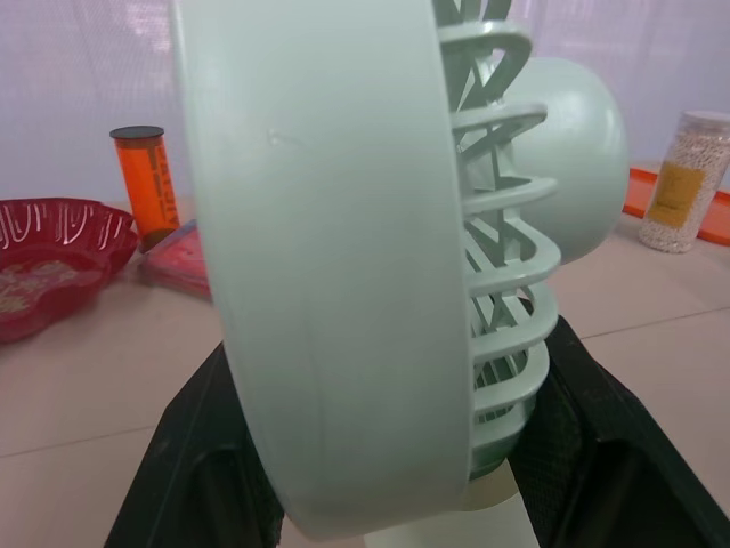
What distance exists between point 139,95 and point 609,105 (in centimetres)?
67.9

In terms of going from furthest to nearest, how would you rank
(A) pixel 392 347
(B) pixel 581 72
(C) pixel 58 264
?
(C) pixel 58 264 → (B) pixel 581 72 → (A) pixel 392 347

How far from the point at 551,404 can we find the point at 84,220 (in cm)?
49.8

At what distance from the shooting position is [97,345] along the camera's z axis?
1.083 ft

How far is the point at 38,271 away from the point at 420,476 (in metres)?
0.47

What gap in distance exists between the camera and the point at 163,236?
1.474 feet

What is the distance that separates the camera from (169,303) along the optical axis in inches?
15.01

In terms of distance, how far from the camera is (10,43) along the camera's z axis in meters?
0.55

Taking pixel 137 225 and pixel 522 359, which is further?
pixel 137 225

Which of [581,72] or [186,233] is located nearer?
[581,72]

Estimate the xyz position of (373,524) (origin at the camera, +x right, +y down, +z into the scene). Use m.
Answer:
(0.001, 0.038, 0.066)

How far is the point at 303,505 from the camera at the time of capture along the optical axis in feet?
0.20

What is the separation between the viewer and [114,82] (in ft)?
1.97

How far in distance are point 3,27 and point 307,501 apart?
2.383 ft

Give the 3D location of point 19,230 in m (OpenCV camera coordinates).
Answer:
(-0.342, -0.040, 0.432)

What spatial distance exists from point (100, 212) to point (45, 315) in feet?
0.50

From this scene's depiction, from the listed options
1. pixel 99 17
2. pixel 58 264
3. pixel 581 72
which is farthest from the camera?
pixel 99 17

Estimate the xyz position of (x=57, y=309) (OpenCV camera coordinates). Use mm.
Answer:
(-234, 29, 332)

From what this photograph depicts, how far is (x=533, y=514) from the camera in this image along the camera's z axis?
0.226ft

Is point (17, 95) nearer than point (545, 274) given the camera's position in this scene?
No

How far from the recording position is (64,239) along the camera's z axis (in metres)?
0.44

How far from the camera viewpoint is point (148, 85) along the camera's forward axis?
0.61 meters
